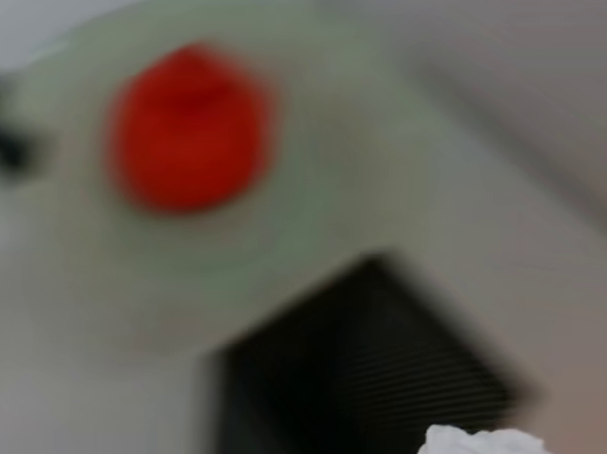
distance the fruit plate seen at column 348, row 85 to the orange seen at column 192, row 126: 4.1 in
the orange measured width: 3.3 in
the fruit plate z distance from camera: 18.7 in
